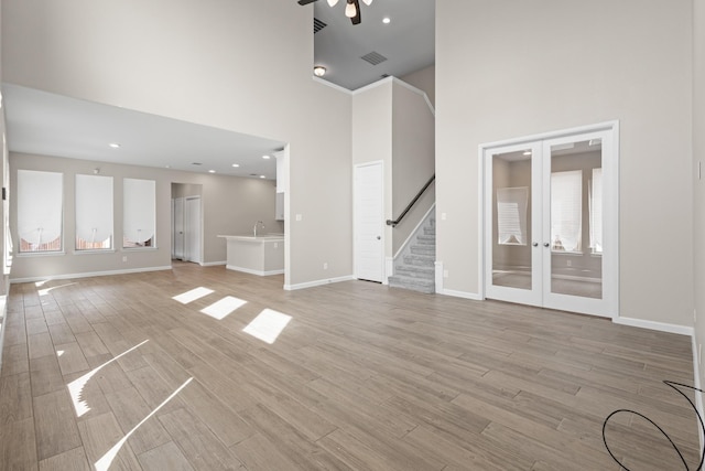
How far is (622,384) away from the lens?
2.49 m

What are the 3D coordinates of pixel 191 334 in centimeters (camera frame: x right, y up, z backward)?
(-178, -109, -363)

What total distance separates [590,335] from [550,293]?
105 centimetres

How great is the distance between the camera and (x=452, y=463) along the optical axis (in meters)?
1.65

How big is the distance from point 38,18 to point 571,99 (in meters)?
6.22

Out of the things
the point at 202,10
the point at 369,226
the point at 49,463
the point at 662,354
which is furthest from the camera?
the point at 369,226

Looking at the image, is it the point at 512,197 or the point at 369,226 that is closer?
the point at 512,197

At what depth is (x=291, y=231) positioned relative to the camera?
236 inches

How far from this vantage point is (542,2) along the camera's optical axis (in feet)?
14.7

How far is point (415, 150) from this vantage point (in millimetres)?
7078

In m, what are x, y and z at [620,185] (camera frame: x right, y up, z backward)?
(3.21, 0.59, -3.93)

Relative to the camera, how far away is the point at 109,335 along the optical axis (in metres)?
3.63

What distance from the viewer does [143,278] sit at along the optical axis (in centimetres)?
740

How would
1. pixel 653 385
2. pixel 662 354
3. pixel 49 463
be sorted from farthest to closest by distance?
pixel 662 354 → pixel 653 385 → pixel 49 463

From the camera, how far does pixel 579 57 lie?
13.7 feet

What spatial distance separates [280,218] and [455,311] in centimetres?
417

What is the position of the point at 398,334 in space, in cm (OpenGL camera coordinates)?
(50, -109, -360)

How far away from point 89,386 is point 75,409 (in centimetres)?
35

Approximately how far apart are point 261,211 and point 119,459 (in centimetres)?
1002

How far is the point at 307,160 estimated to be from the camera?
6.25 metres

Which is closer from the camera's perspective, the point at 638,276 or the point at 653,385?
the point at 653,385

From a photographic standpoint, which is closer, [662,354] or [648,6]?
[662,354]

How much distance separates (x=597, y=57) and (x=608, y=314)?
3179 mm
